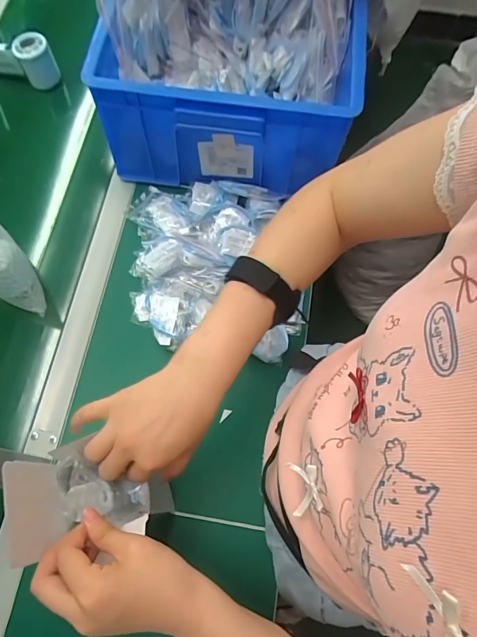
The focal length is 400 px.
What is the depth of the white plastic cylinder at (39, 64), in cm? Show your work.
Edge pixels: (22, 33), (51, 90)
Physical size ~ 10.4 cm
Apparent size = sqrt((51 - 22)**2 + (90 - 33)**2) = 64 px
Distance from the camera = focal length * physical size / apparent size = 400 * 10.4 / 64 = 65.0 cm
